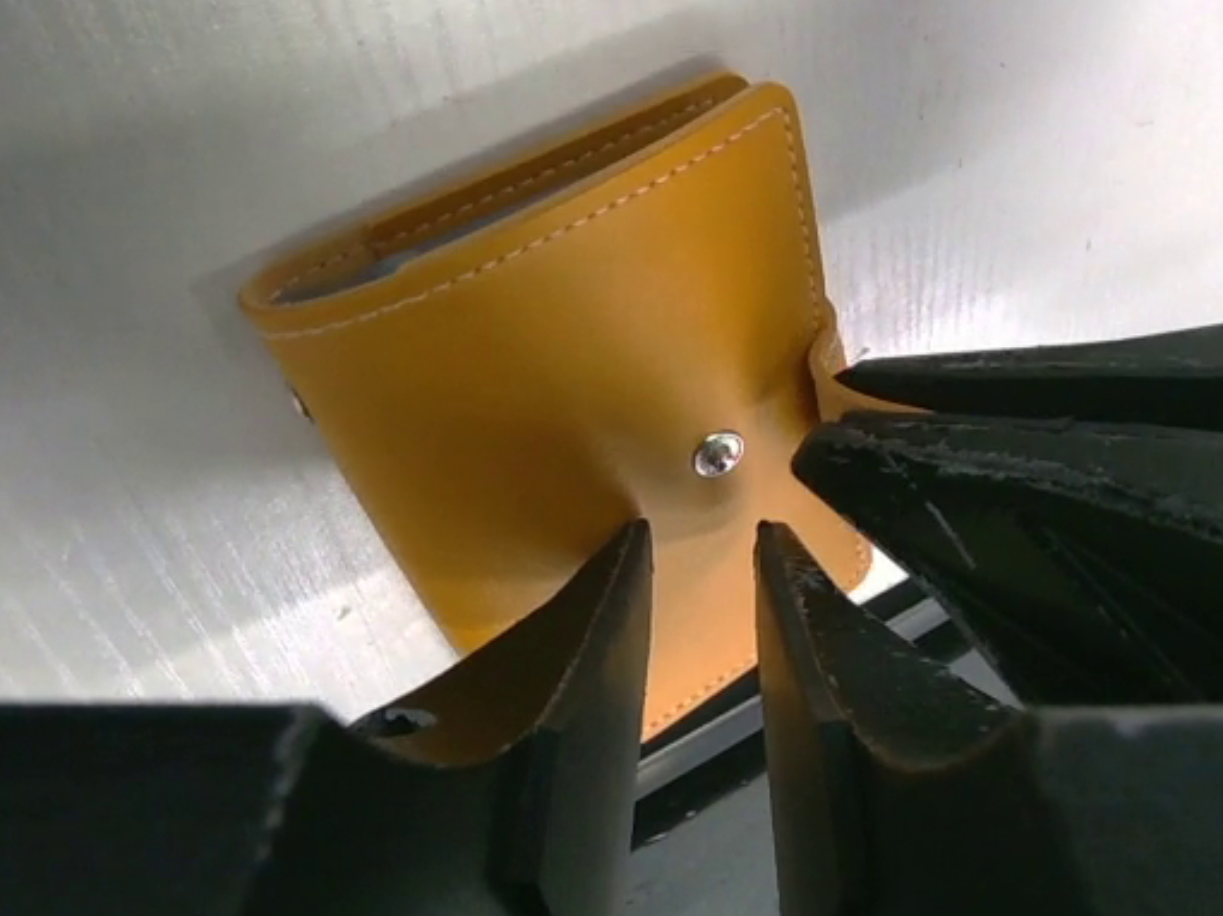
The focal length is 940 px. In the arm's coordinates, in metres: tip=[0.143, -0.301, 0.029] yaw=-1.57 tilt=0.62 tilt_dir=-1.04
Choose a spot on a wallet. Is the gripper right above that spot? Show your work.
Wallet: pixel (538, 346)
Where the gripper would land: (668, 517)
Offset right in the image ≈ -0.019 m
Offset up in the image ≈ 0.038 m
Image right, in the arm's axes = (cos(yaw), sin(yaw)) = (cos(-1.57), sin(-1.57)) = (0.001, -1.000)
Image up, in the arm's axes = (-sin(yaw), cos(yaw)) = (1.000, 0.001)
Move = offset right * image right + offset up * image up = -0.019 * (0.001, -1.000) + 0.038 * (1.000, 0.001) = (0.038, 0.019) m
New position = tip + move = (0.143, -0.301) + (0.038, 0.019) = (0.181, -0.282) m
Length of the move = sqrt(0.038^2 + 0.019^2) = 0.042 m
Lined up (within 0.02 m)? 0.042 >= 0.02, so no
